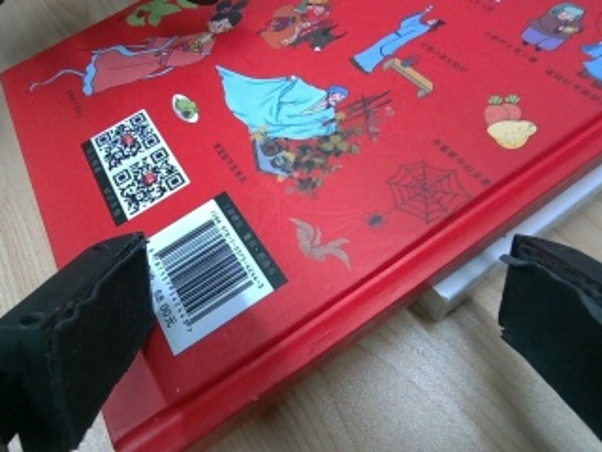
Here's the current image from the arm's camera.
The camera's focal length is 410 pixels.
<question>Find the depth of the point at x=443, y=262. Measure in cm.</question>
<answer>10.3 cm</answer>
<question>Find the depth of the point at x=19, y=78. Measure in cm.</question>
<answer>16.0 cm</answer>
<question>Find the depth of the point at x=540, y=179. Measure in cm.</question>
<answer>11.0 cm</answer>
